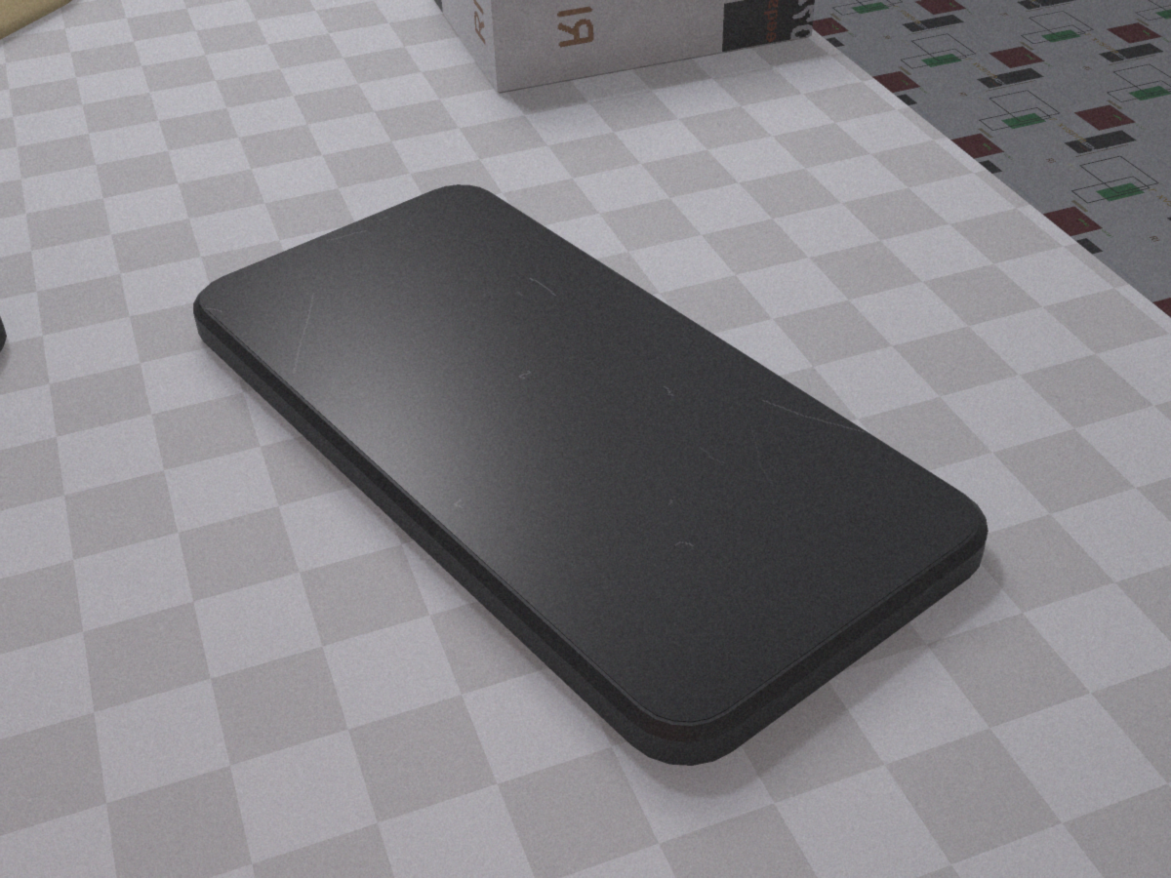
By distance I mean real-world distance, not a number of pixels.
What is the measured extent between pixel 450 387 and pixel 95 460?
0.204 ft

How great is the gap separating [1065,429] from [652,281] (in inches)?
3.31

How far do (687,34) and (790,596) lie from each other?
0.19 metres

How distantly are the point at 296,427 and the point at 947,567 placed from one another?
111 mm

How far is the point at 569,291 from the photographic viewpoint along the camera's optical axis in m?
0.26

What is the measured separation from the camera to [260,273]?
0.27 m

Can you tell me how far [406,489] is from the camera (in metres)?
0.22

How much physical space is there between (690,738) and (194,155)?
0.20m

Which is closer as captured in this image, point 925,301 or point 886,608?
point 886,608

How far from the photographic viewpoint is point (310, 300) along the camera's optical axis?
259 millimetres

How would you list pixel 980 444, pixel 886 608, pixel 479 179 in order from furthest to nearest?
pixel 479 179 → pixel 980 444 → pixel 886 608

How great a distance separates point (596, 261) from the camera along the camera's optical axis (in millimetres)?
267

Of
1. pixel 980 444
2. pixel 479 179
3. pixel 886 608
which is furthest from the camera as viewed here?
pixel 479 179

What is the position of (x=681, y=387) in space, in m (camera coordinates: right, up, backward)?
(0.016, 0.009, -0.236)

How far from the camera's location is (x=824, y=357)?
0.838 ft

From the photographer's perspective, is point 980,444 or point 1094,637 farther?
point 980,444

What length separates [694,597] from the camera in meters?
0.20

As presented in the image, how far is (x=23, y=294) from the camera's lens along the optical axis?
10.95 inches

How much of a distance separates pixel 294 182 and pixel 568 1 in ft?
0.26

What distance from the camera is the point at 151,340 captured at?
0.27m

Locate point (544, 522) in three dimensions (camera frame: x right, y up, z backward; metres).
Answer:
(-0.006, -0.013, -0.212)

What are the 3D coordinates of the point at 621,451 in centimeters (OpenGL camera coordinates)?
(0.6, -0.2, -22.4)

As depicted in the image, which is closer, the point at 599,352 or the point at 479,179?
the point at 599,352
